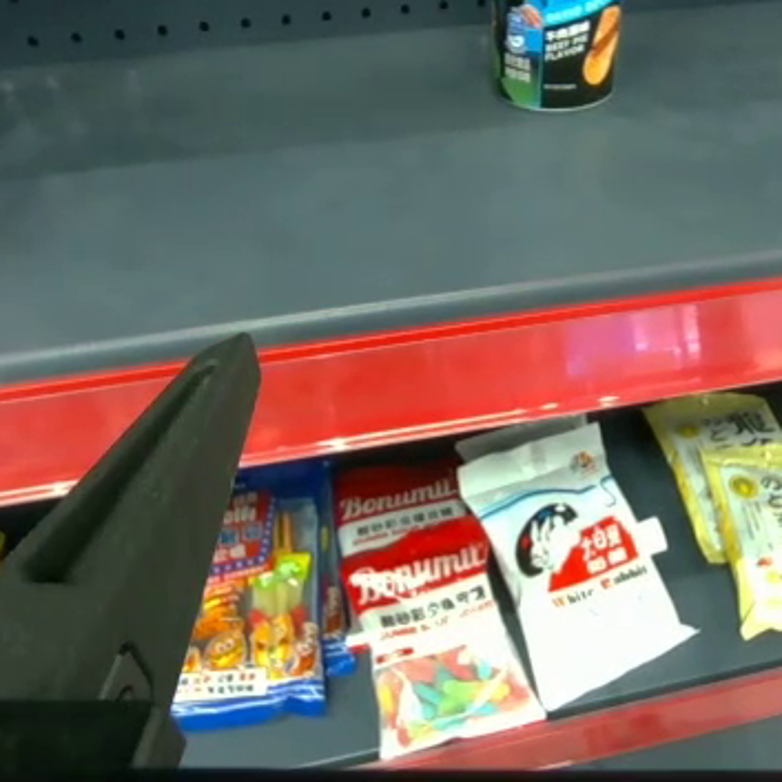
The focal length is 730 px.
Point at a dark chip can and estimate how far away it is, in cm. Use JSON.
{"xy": [557, 40], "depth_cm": 35.4}
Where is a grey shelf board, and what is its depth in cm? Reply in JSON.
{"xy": [450, 196], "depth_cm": 31.7}
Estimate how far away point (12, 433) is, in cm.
24.0
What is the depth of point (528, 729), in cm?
57.3
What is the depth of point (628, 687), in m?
0.587
